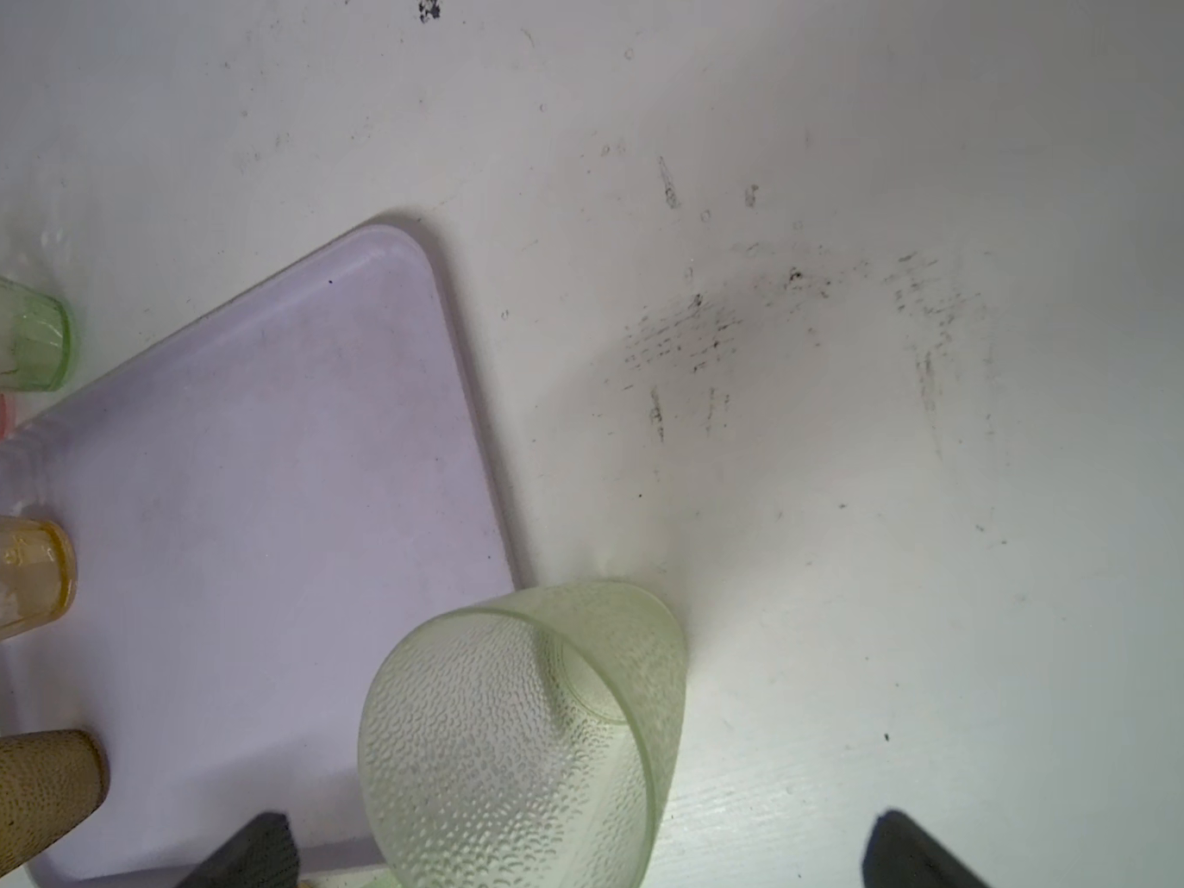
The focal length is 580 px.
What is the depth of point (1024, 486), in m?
0.195
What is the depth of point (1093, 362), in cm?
18.8
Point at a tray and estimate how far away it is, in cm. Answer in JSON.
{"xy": [259, 479], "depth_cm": 30.2}
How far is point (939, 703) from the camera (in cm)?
20.6
